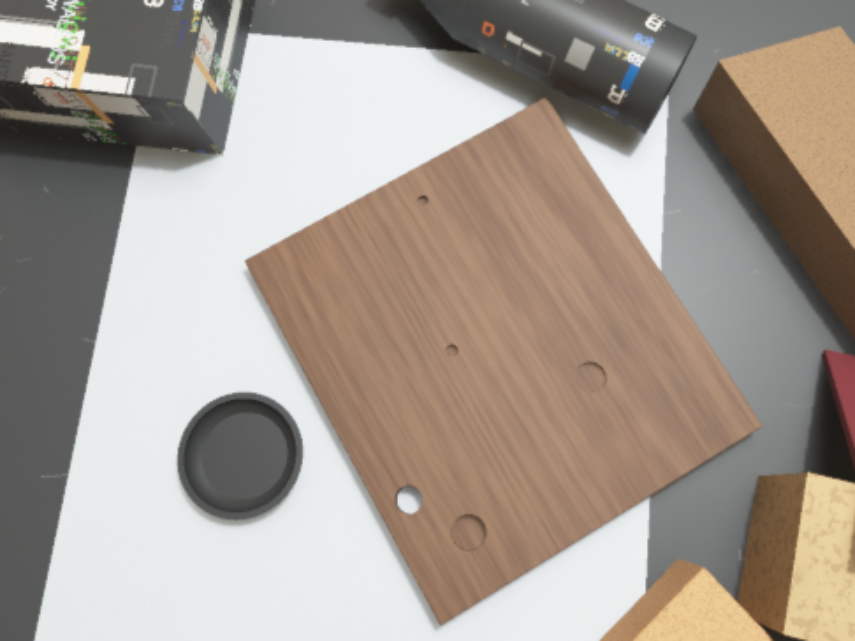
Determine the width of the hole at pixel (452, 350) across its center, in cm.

0.6 centimetres.

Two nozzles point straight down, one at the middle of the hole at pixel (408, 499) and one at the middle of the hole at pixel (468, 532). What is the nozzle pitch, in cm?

2.9 centimetres.

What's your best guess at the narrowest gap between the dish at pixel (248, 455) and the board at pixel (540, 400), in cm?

1.3 centimetres.

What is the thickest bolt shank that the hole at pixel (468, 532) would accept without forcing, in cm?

1.5 centimetres.

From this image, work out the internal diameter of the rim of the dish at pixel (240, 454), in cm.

4.9 centimetres.

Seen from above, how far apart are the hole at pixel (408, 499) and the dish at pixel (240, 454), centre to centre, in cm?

7.7 centimetres.

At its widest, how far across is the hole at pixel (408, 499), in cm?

1.2 centimetres.

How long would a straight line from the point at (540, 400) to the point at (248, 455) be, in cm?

13.2 centimetres.

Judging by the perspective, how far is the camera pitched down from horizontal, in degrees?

77°.

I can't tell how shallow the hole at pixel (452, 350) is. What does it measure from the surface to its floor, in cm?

0.4 centimetres.

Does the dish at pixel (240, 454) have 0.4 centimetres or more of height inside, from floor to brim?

Yes.

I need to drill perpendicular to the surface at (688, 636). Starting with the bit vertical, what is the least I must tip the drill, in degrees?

0°.

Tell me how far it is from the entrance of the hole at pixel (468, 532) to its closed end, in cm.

0.6 centimetres.

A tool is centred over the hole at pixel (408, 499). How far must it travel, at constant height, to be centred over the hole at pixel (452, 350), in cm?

6.7 centimetres.

